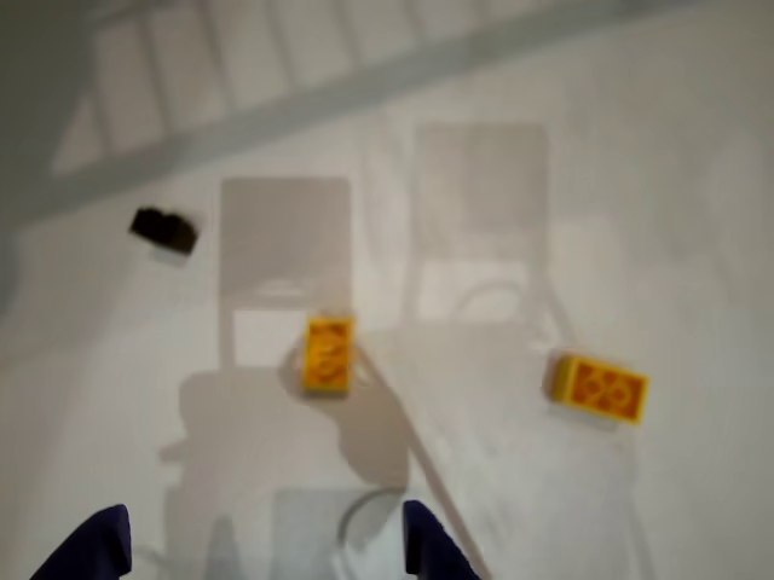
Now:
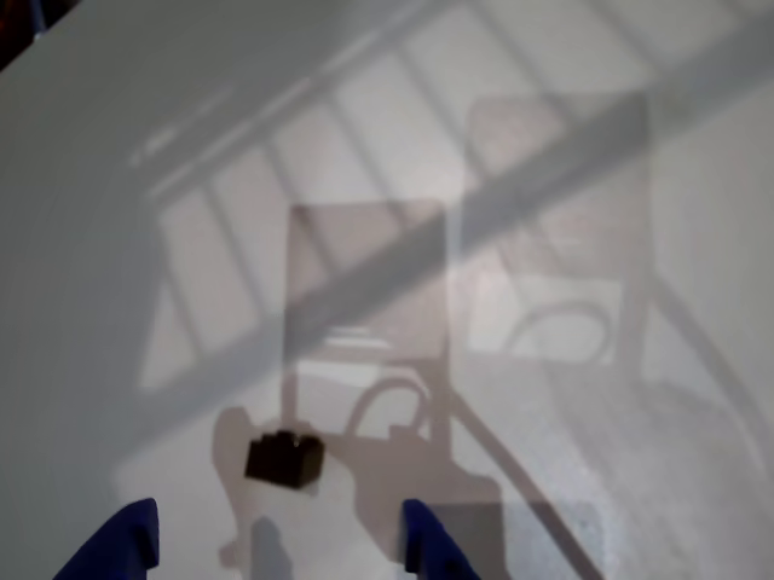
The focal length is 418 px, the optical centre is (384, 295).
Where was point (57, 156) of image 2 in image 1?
out of view
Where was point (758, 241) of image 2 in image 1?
[513, 157]
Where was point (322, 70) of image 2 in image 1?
out of view
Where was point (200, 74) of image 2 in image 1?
out of view
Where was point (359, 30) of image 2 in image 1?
out of view
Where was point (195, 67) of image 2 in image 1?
out of view
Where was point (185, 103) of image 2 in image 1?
out of view
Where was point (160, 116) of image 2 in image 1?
out of view
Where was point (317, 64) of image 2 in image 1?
out of view
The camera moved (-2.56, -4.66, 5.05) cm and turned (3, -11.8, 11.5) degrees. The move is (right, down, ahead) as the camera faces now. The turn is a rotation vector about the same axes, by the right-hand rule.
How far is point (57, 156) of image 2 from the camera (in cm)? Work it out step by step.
In image 1: out of view, so can't triangulate
Depth ≈ 20.2 cm
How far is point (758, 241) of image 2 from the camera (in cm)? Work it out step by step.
In image 1: (513, 157)
Lens distortion: small
With the camera's turn undone = (513, 157) rotated by (-3, 11.8, -11.5) degrees = (580, 137)
Shift in x = 580 − 758 = -178 px
Pixels from centre = 580 − 384 = 196 px
Depth = (focal length × move right − pixels from centre × move ahead) / shift = (418 × (-2.56) − 196 × 5.05) / (-178) = (-1070.08 − 989.8) / (-178) = -2059.88 / (-178) = 11.6 cm
